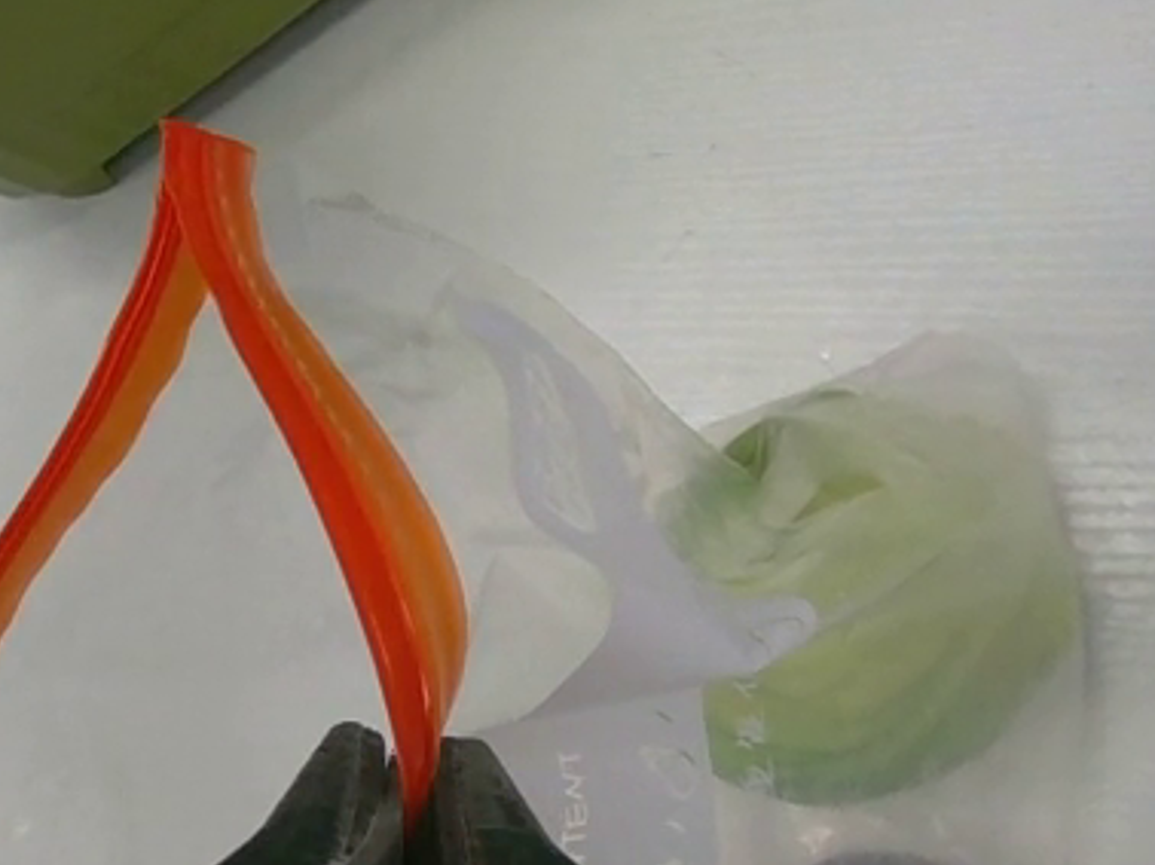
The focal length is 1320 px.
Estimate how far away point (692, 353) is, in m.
0.39
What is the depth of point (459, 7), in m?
0.43
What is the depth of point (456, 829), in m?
0.11
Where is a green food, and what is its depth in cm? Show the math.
Pixel: (875, 508)
Opposite edges: (848, 393), (914, 785)
Span in pixels = sqrt((914 - 848)^2 + (785 - 393)^2) = 398 px
True span: about 10.6 cm
Distance = focal length * true span / span in pixels = 1320 * 10.6 / 398 = 35.2 cm
